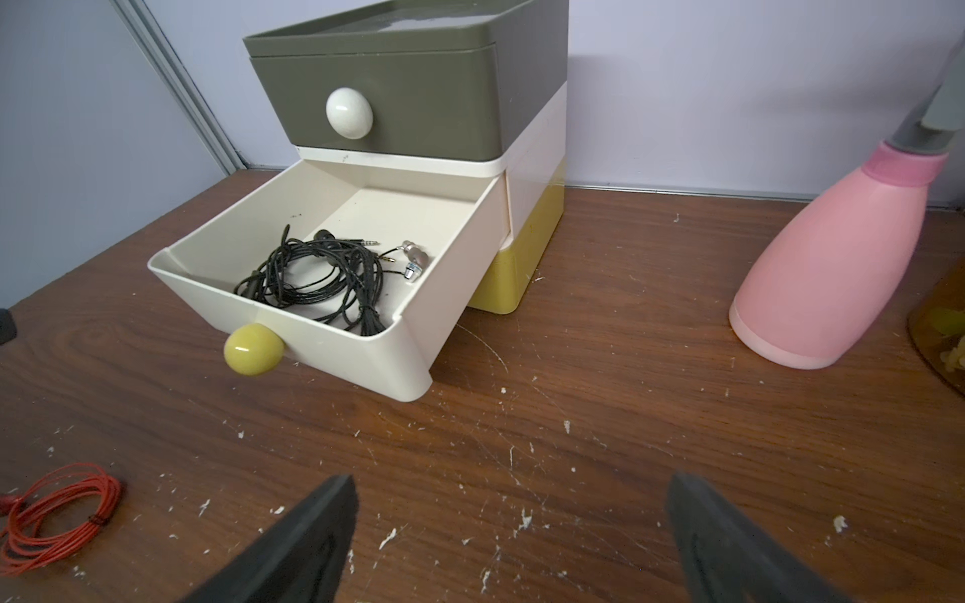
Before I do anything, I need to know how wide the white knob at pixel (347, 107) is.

approximately 2.9 centimeters

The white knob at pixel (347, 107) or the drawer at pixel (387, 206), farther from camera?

the drawer

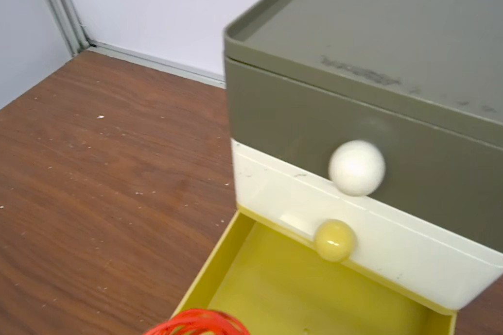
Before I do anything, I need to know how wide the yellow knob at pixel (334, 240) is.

approximately 2.8 centimeters

